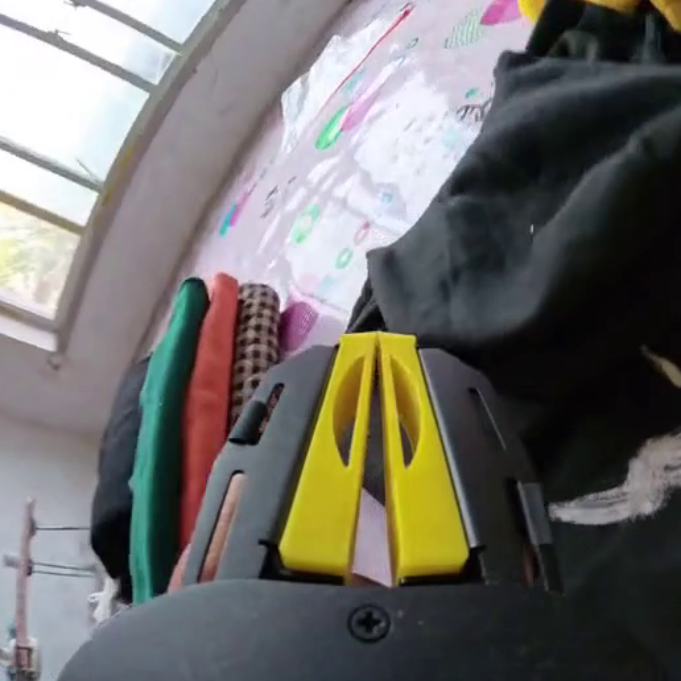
- distance camera to the point at x=122, y=221 (centimeters): 143.0
- camera range to the point at x=202, y=137 (centimeters): 138.9
- the point at x=308, y=226 distance from lens (centimeters): 69.9
- the point at x=258, y=660 depth value (centimeters): 4.1
- camera range to the point at x=251, y=155 (centimeters): 137.8
- the point at x=151, y=396 depth estimate (centimeters): 47.3
- the point at x=515, y=627 distance from viewpoint (centimeters): 4.3
- estimated 3D distance, the point at x=258, y=660 to the point at x=308, y=226 (centimeters): 71.2
